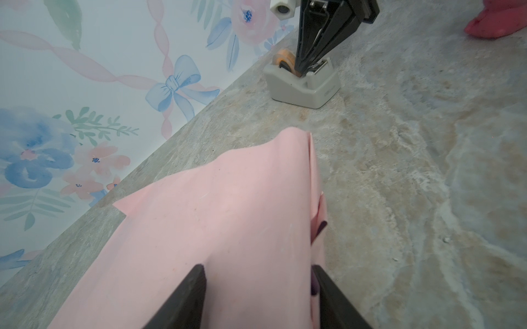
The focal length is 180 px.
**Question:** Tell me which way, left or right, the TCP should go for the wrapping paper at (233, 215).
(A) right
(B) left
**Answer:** (B)

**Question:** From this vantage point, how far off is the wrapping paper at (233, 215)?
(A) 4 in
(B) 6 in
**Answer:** (A)

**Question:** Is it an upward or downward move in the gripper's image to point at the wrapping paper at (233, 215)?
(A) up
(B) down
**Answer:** (A)

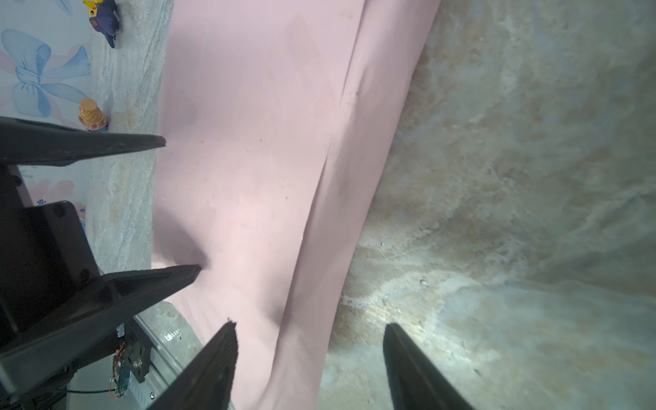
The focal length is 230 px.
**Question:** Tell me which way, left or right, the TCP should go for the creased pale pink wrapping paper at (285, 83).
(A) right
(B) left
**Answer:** (B)

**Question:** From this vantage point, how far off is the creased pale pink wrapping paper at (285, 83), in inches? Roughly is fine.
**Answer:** 4 in

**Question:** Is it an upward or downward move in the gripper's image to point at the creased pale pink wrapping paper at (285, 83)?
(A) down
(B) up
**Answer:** (B)

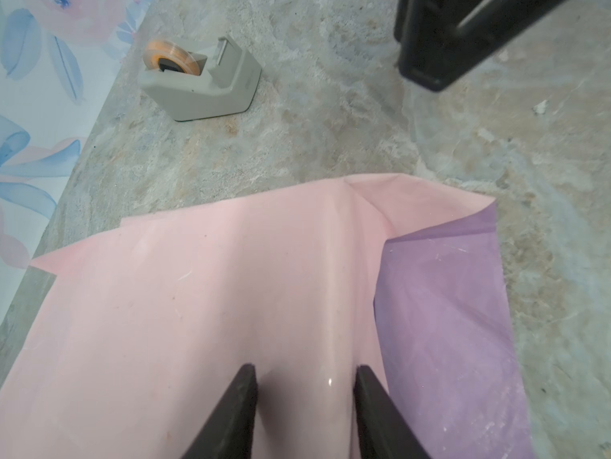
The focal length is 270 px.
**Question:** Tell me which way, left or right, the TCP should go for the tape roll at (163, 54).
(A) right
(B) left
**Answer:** (B)

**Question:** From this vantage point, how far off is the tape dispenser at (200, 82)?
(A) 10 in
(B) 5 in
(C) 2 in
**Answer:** (A)

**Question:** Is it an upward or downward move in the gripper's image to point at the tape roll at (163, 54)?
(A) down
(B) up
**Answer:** (B)

